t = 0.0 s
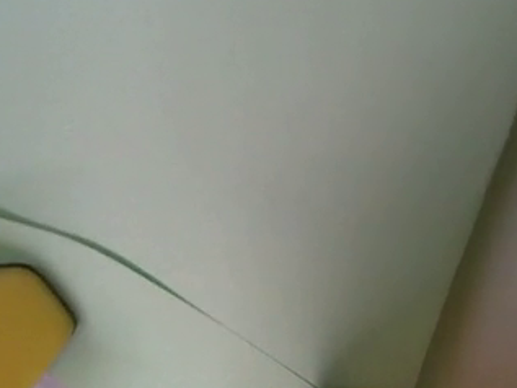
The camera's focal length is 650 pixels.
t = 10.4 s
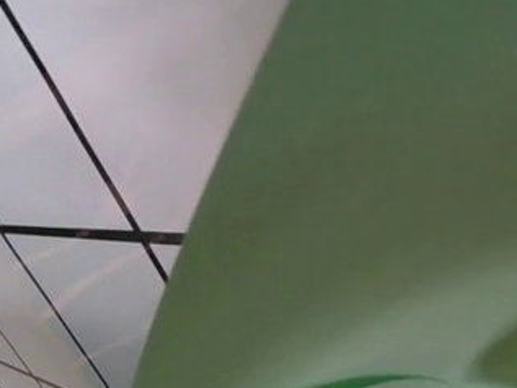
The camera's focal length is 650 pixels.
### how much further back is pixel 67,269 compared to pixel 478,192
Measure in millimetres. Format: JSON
{"answer_mm": 146}

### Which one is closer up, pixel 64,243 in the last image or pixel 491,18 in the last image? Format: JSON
{"answer": "pixel 491,18 in the last image"}

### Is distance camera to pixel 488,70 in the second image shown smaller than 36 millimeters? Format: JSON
{"answer": false}

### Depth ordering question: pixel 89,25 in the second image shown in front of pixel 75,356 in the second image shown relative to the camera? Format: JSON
{"answer": true}

